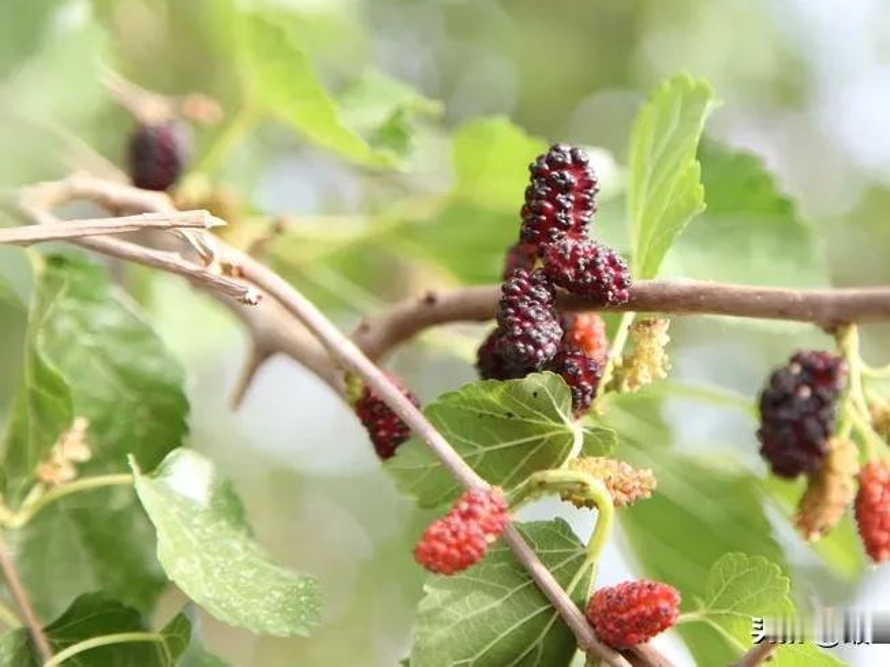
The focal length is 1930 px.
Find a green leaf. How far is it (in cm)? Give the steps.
Pixel: (492, 435)
Edges: (393, 476), (571, 403)
Apparent span = √((571 - 393)² + (476 - 403)²) = 192 px
Actual span ≈ 3.1 cm
Depth = focal length × actual span / apparent span = 1930 × 3.1 / 192 = 31.2 cm
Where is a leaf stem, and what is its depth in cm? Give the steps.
Pixel: (104, 643)
Edges: (42, 664), (160, 634)
Apparent span = √((160 - 42)² + (664 - 634)²) = 122 px
Actual span ≈ 2.0 cm
Depth = focal length × actual span / apparent span = 1930 × 2.0 / 122 = 31.6 cm
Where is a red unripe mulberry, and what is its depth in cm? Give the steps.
Pixel: (881, 512)
Edges: (875, 460), (885, 559)
Apparent span = √((885 - 875)² + (559 - 460)²) = 100 px
Actual span ≈ 1.6 cm
Depth = focal length × actual span / apparent span = 1930 × 1.6 / 100 = 30.9 cm
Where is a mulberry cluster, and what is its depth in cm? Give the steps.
Pixel: (546, 270)
Edges: (568, 147), (573, 412)
Apparent span = √((573 - 568)² + (412 - 147)²) = 265 px
Actual span ≈ 4.3 cm
Depth = focal length × actual span / apparent span = 1930 × 4.3 / 265 = 31.3 cm
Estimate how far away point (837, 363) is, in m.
0.302
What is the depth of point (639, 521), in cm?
38.7
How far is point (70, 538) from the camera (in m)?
0.361
